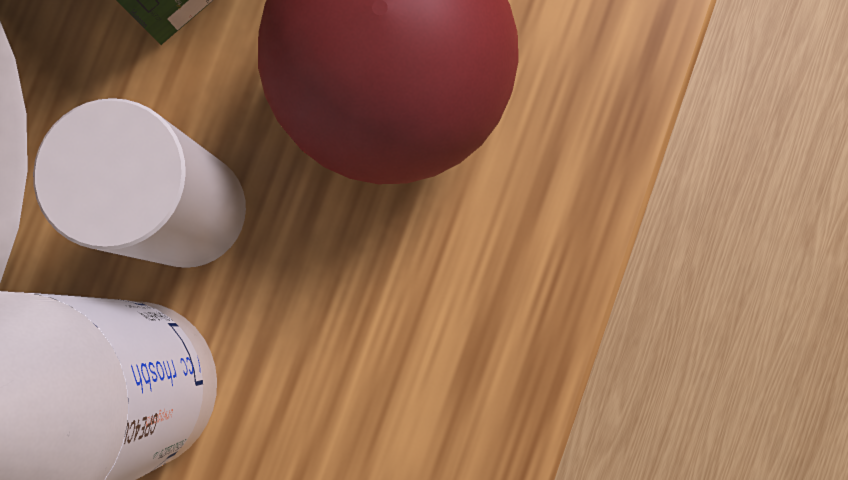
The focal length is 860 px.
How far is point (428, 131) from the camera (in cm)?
20.0
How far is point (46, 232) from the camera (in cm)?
25.3
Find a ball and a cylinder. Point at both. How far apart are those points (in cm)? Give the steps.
Ball: at (388, 81), depth: about 19.1 cm
Cylinder: at (136, 186), depth: about 19.1 cm
Difference across the image: about 6.1 cm
Depth difference = 19.1 - 19.1 = 0.0 cm
Straight-line distance = sqrt(difference across the image^2 + depth difference^2) = sqrt(6.1^2 + 0.0^2) = 6.1 cm
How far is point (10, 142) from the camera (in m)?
0.24
